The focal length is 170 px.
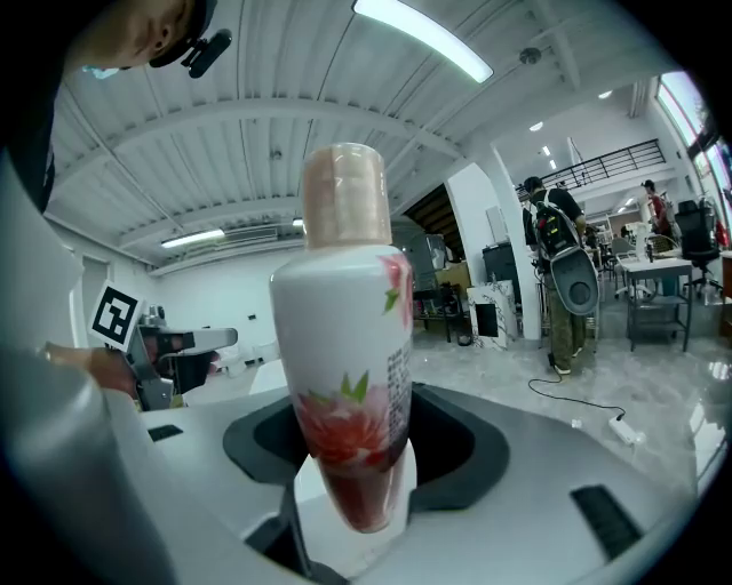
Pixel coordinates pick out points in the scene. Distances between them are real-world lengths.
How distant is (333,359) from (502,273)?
304.9cm

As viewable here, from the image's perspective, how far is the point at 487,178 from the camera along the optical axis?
334.3 cm

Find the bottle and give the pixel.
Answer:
(345,344)

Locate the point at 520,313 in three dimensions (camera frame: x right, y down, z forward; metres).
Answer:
(2.253, 0.271, 2.019)

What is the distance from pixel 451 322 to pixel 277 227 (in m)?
4.180

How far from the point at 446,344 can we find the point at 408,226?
3.633 m

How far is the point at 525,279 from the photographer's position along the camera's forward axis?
5.611ft

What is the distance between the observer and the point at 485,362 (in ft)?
5.320

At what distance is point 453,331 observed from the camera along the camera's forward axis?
2.860 meters

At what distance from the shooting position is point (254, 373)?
2.823 m

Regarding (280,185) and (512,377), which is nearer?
(512,377)

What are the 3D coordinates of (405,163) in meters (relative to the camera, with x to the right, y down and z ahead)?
(0.612, -2.092, 2.319)

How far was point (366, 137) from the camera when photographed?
66.18 inches

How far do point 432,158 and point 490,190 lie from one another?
2244 mm

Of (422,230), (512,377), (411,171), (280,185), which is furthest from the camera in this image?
(422,230)

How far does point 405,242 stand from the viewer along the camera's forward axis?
531.3 centimetres

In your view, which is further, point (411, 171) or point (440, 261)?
point (440, 261)

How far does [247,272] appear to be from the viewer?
345.1 centimetres
